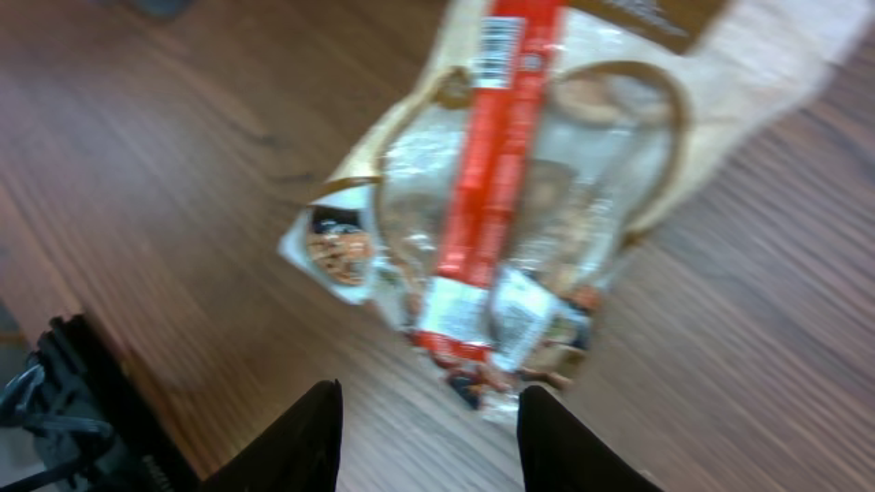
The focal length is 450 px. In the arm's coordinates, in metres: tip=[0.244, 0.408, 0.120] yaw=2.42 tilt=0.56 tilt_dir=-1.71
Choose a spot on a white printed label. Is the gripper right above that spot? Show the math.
White printed label: pixel (524, 302)
Spot straight below the gripper: (510, 332)
Offset right in the picture ≈ 0.006 m
Offset up in the picture ≈ 0.012 m
Picture right, in the arm's axes = (cos(yaw), sin(yaw)) = (cos(2.42), sin(2.42)) = (-0.751, 0.661)
Picture up, in the arm's axes = (-sin(yaw), cos(yaw)) = (-0.661, -0.751)
Move = offset right × picture right + offset up × picture up = 0.006 × (-0.751, 0.661) + 0.012 × (-0.661, -0.751) = (-0.012, -0.005) m
Target = tip + move = (0.244, 0.408) + (-0.012, -0.005) = (0.232, 0.403) m
Distance to move = √((-0.012)² + (-0.005)²) = 0.013 m
Lined up (within 0.02 m)? 0.013 < 0.02, so yes
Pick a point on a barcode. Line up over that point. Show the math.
Barcode: pixel (502, 28)
Spot straight below the gripper: (510, 332)
Offset right in the picture ≈ -0.002 m
Offset up in the picture ≈ 0.130 m
Picture right, in the arm's axes = (cos(yaw), sin(yaw)) = (cos(2.42), sin(2.42)) = (-0.751, 0.661)
Picture up, in the arm's axes = (-sin(yaw), cos(yaw)) = (-0.661, -0.751)
Move = offset right × picture right + offset up × picture up = -0.002 × (-0.751, 0.661) + 0.130 × (-0.661, -0.751) = (-0.084, -0.099) m
Target = tip + move = (0.244, 0.408) + (-0.084, -0.099) = (0.160, 0.309) m
Distance to move = √((-0.084)² + (-0.099)²) = 0.130 m
Already lined up (within 0.02 m)? 0.130 ≥ 0.02, so no
